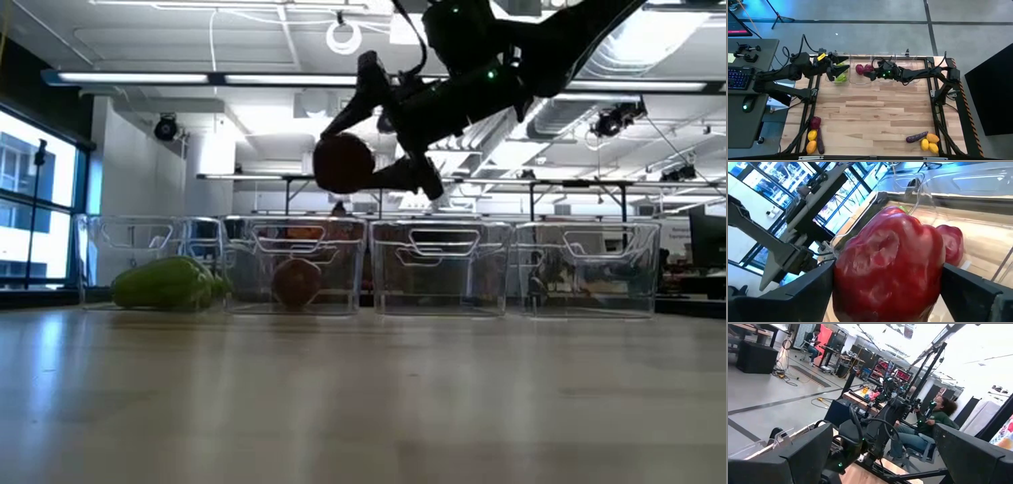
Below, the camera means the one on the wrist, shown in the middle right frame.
gripper to the dark red pepper located at 893,264 move?? left right up down fwd back
Measure in m.
Travel 0.000 m right, 0.016 m up and 0.024 m back.
